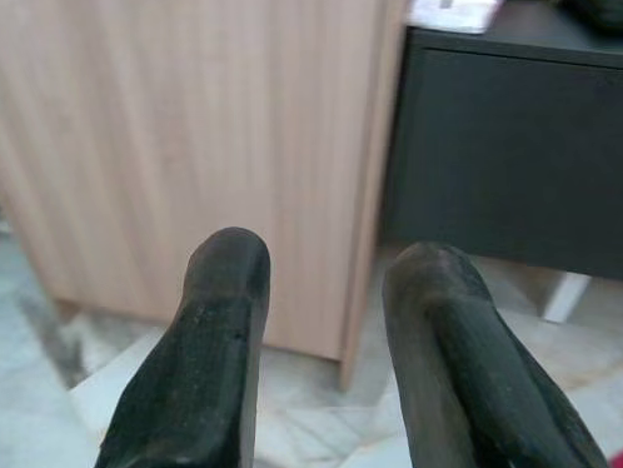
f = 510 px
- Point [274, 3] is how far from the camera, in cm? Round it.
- 48 cm.
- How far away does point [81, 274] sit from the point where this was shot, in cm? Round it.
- 86 cm.
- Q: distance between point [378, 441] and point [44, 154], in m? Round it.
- 0.67 m.
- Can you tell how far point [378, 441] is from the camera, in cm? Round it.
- 83 cm.
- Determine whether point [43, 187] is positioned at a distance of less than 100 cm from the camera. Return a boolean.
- True
